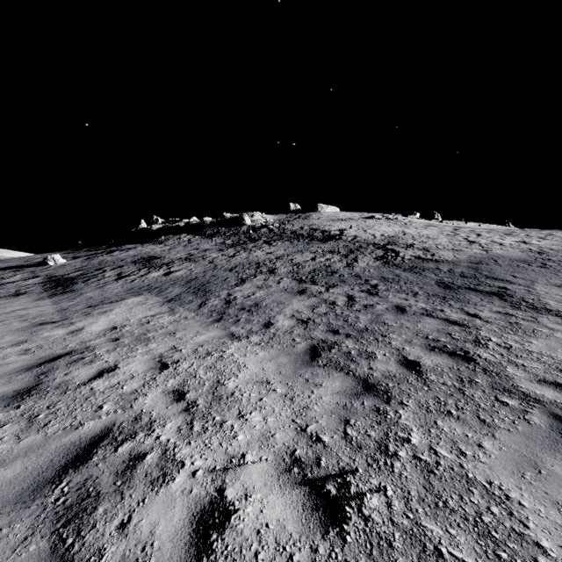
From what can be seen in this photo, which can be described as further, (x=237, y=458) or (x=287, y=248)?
(x=287, y=248)

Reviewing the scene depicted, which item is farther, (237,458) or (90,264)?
(90,264)

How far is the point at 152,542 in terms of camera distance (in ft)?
7.54

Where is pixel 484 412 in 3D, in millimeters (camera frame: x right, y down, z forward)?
(2720, 1757, 3760)

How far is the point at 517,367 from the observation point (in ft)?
15.9

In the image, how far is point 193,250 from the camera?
28.8 meters

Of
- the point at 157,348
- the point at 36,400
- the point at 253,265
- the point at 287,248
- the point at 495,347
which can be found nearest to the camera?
the point at 36,400

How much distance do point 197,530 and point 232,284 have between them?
11789 millimetres

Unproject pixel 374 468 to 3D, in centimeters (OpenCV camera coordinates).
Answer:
(99, 199, 298)

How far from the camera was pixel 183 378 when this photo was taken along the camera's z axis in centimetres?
511

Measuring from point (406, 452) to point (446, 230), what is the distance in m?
32.0

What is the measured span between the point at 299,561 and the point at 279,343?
4.70 m

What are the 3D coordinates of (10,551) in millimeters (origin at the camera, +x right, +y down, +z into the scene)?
(-2196, 2196, 2277)

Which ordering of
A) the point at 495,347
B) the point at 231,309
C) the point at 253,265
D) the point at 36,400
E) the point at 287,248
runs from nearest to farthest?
the point at 36,400 < the point at 495,347 < the point at 231,309 < the point at 253,265 < the point at 287,248

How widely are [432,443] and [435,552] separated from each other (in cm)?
126

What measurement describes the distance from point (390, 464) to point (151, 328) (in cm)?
754

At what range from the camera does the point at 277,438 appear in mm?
3494

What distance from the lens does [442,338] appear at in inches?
247

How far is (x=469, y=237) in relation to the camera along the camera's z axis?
23.1 m

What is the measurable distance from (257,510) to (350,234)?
97.6ft

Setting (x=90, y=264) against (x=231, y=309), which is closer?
(x=231, y=309)

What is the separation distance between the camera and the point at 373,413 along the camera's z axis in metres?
3.90

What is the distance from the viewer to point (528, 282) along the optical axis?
37.2 feet
